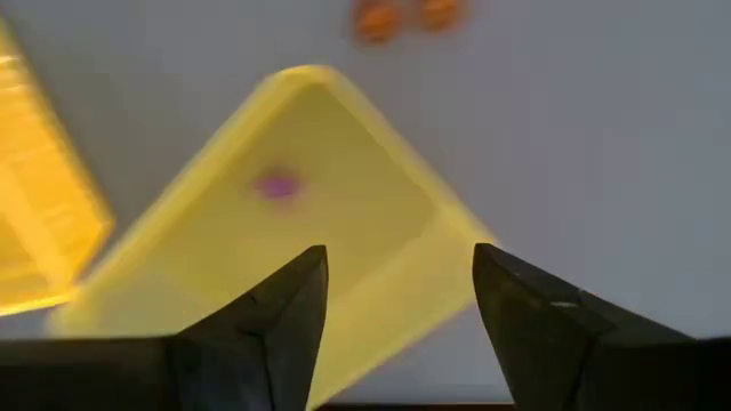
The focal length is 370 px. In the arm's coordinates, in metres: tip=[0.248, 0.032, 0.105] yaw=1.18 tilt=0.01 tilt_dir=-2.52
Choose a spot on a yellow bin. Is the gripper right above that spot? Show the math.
Yellow bin: pixel (308, 217)
Going straight down, the gripper lands at: (384, 172)
Gap right in the image: about -0.045 m
Gap up in the image: about -0.027 m
Image right, in the arm's axes = (cos(yaw), sin(yaw)) = (cos(1.18), sin(1.18)) = (0.381, 0.925)
Image up, in the arm's axes = (-sin(yaw), cos(yaw)) = (-0.925, 0.381)
Move = gap right * image right + gap up * image up = -0.045 * (0.381, 0.925) + (-0.027) * (-0.925, 0.381) = (0.008, -0.052) m
New position = tip + move = (0.248, 0.032) + (0.008, -0.052) = (0.256, -0.020) m
Length of the move = sqrt(0.008^2 + (-0.052)^2) = 0.053 m
Lined up (within 0.02 m)? 0.053 >= 0.02, so no
